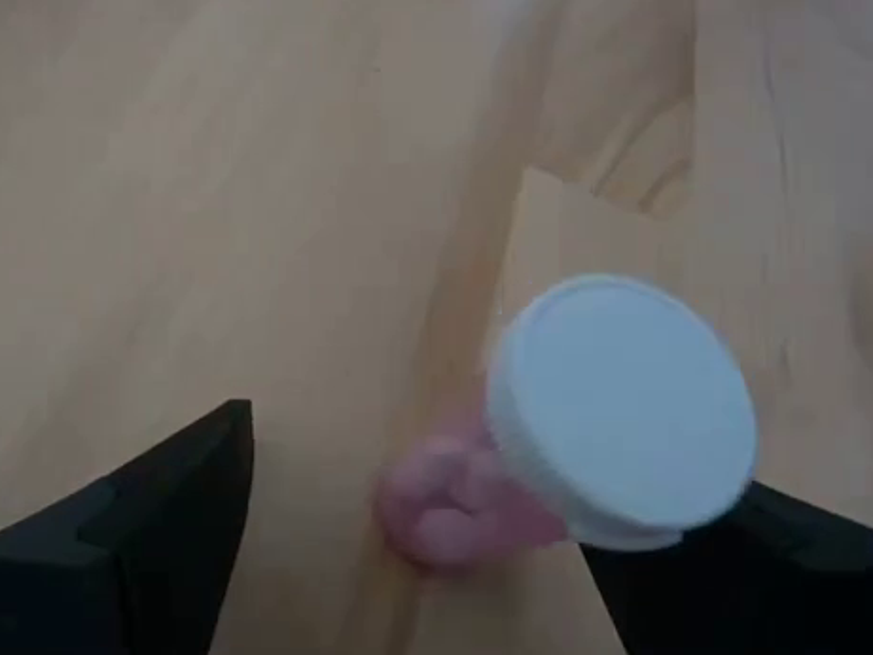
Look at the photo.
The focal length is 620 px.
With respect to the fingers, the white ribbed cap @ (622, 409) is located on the right.
